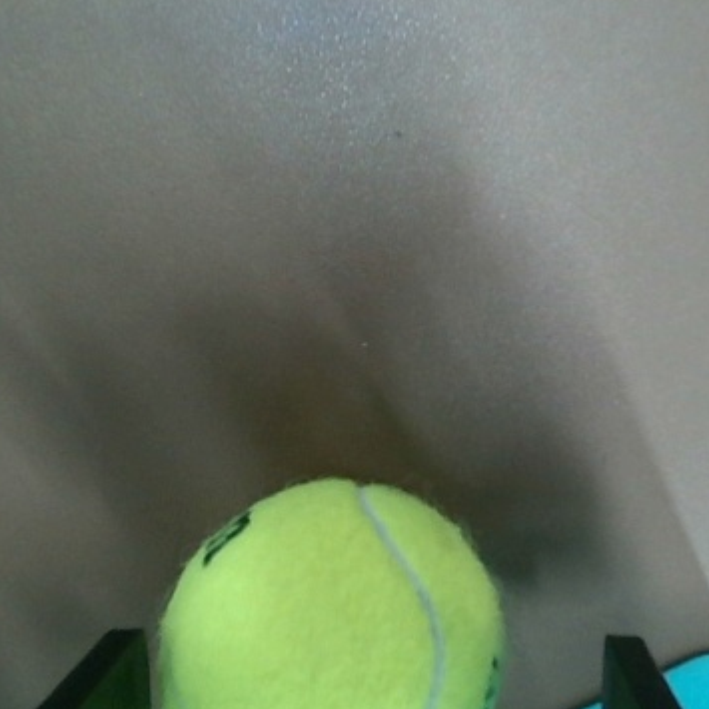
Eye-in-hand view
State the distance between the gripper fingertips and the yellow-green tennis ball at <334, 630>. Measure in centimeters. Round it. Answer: 4
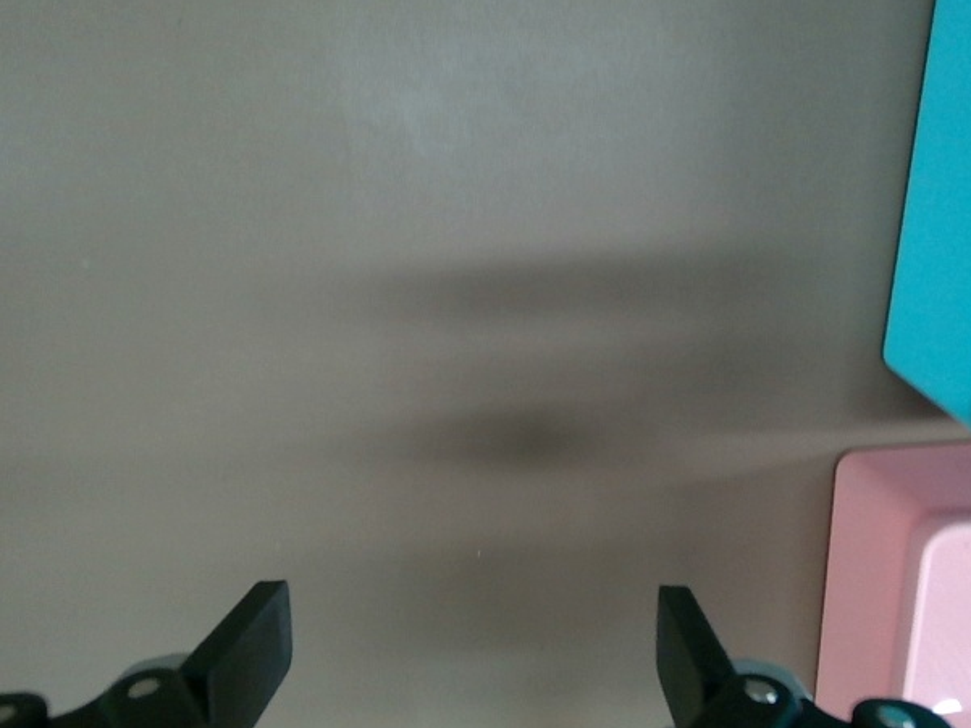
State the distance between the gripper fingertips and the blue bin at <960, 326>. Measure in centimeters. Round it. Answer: 25
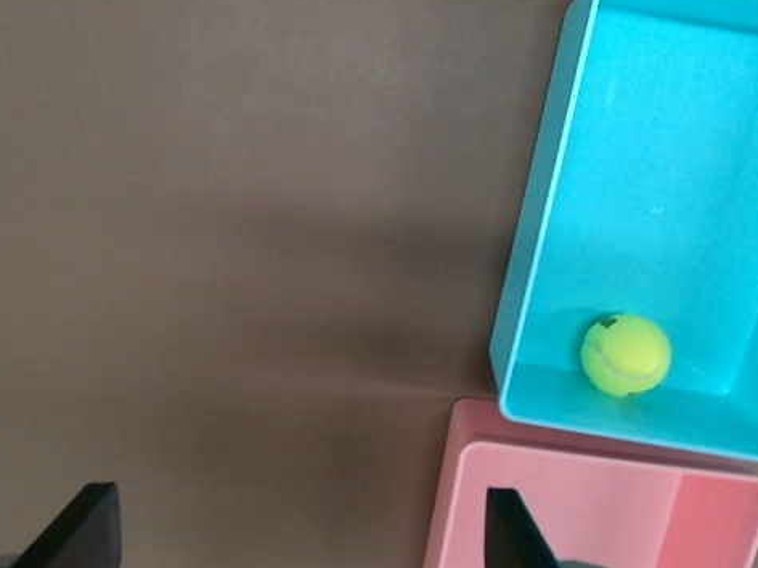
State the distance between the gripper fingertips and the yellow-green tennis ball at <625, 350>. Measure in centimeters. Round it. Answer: 39
